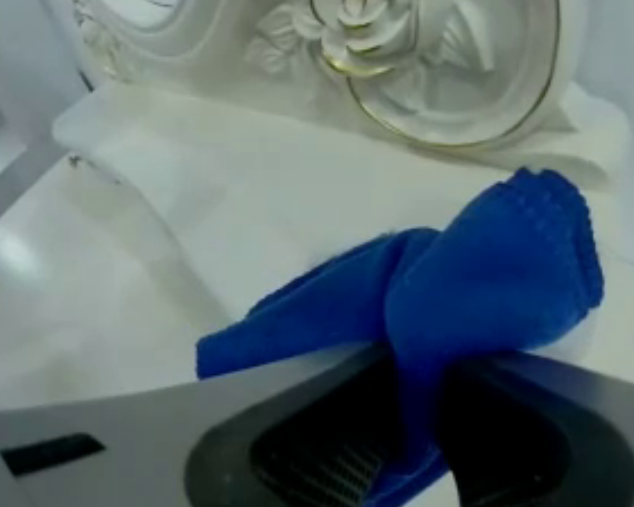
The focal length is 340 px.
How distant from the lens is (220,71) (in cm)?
27.6

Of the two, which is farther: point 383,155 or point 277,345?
point 383,155

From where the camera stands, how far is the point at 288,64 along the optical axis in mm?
215

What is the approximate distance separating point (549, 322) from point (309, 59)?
196 millimetres

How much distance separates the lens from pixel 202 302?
1.054 ft

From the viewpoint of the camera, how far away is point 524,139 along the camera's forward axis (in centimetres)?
13.5

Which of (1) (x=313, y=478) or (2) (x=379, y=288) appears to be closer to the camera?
(1) (x=313, y=478)

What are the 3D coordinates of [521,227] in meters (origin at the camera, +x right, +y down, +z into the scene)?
(0.058, -0.006, 0.087)

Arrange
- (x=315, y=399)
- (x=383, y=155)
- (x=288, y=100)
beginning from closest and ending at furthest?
(x=315, y=399) < (x=383, y=155) < (x=288, y=100)

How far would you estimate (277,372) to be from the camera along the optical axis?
0.093 meters

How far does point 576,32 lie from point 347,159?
0.158 m

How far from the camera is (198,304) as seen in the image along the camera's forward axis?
0.321 metres

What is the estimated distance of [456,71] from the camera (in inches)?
5.19

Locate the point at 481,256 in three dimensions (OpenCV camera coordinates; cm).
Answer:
(4.7, 0.2, 9.2)

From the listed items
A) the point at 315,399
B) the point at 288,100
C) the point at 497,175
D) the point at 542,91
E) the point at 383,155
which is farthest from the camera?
the point at 288,100

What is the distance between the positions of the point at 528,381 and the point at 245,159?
0.240 meters

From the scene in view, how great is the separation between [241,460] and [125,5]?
0.438 metres

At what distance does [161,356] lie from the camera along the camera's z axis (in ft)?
1.000

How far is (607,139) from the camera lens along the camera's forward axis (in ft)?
0.368

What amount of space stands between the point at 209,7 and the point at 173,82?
205 mm

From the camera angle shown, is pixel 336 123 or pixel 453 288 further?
pixel 336 123

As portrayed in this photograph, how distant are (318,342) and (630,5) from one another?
0.183m

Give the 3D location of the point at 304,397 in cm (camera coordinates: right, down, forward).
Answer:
(-0.4, 3.3, 8.0)
